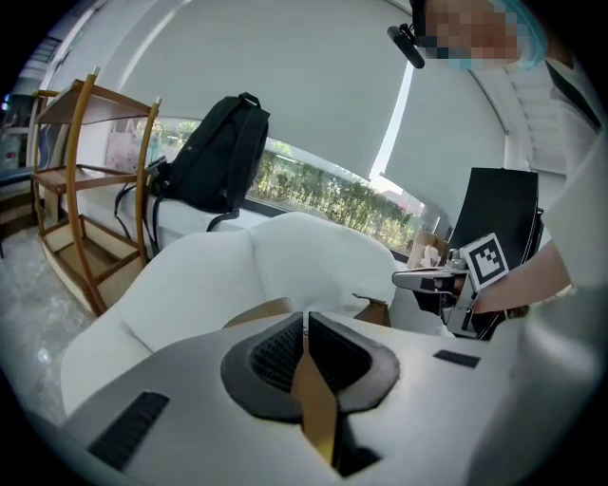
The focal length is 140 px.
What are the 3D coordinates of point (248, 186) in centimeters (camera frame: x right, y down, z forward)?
(-22.2, -22.0, 52.1)

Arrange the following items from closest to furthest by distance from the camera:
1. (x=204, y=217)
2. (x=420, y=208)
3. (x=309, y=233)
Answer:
(x=309, y=233) < (x=204, y=217) < (x=420, y=208)

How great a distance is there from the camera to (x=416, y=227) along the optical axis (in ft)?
3.082

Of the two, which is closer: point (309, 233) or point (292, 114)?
point (309, 233)

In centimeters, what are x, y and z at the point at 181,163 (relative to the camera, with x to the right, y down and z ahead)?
(-42.7, -27.3, 36.6)

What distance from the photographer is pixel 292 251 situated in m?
0.319

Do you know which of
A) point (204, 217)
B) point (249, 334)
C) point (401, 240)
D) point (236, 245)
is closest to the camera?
point (249, 334)

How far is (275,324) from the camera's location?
0.082 metres

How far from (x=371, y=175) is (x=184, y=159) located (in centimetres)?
82.1

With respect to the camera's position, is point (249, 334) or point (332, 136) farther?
point (332, 136)

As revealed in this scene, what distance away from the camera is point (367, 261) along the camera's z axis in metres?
0.382

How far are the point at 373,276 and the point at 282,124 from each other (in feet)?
2.282

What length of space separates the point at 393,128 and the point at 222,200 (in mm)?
879

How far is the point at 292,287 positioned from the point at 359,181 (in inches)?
29.37

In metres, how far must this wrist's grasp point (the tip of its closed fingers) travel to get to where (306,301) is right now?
0.216

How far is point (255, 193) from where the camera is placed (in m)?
0.746

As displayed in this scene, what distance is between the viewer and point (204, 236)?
231 millimetres

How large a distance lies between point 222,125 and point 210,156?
0.448 ft

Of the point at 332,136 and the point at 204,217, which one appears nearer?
the point at 204,217

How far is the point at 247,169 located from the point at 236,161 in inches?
1.93

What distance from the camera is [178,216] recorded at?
1.304ft

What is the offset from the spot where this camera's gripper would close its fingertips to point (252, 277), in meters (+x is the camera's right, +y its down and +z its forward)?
(-0.108, 0.015, 0.149)

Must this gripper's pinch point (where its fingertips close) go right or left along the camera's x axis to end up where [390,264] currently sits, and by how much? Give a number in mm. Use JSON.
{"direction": "right", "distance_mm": 258}

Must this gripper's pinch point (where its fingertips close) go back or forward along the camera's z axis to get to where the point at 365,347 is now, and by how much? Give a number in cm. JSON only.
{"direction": "back", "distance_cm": 5.3}

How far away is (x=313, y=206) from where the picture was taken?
83.6cm

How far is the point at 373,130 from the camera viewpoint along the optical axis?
1.846 ft

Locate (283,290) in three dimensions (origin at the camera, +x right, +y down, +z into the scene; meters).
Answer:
(-0.046, 0.106, 0.296)
